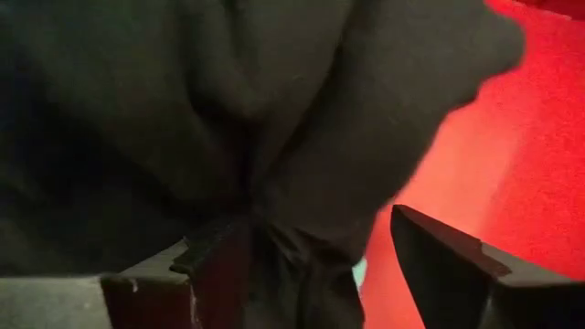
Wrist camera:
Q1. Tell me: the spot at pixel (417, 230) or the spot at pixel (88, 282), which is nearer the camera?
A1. The spot at pixel (88, 282)

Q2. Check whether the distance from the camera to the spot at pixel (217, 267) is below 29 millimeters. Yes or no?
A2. No

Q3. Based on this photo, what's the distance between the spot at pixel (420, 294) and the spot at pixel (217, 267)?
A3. Around 59 millimeters

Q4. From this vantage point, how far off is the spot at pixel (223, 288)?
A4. Around 76 millimeters

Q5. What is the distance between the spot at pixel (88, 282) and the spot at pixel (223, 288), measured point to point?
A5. Around 46 millimeters

